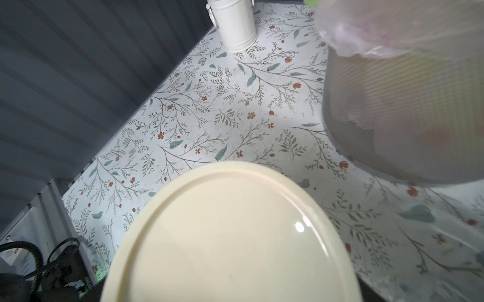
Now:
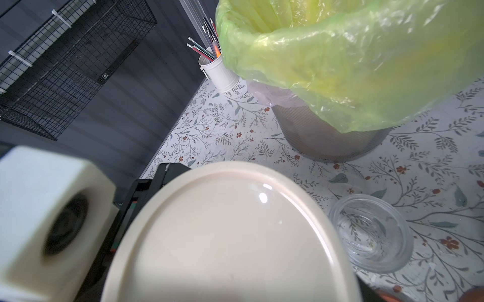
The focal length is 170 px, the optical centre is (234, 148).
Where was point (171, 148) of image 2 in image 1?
[148, 119]
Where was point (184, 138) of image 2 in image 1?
[170, 107]
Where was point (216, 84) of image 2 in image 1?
[225, 38]
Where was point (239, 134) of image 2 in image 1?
[251, 115]
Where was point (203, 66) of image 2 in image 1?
[210, 3]
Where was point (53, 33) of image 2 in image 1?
out of view
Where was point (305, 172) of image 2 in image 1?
[357, 191]
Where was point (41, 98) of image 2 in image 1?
out of view
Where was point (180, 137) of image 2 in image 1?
[164, 105]
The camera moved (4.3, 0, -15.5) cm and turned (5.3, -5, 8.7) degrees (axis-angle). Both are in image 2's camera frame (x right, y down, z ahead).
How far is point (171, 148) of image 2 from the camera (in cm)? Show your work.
Match in image 1: (148, 119)
Lens distortion: small
With the camera's turn undone = (148, 119) rotated by (-5.3, 5, -8.7) degrees = (164, 147)
Disparity in x = 164 - 171 = -7 px, too small to triangulate
Depth ≈ 60.8 cm
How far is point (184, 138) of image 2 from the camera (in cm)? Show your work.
Match in image 1: (170, 107)
Lens distortion: small
With the camera's turn undone = (170, 107) rotated by (-5.3, 5, -8.7) degrees = (183, 133)
Disparity in y = 133 - 138 = -5 px, too small to triangulate
Depth ≈ 59.9 cm
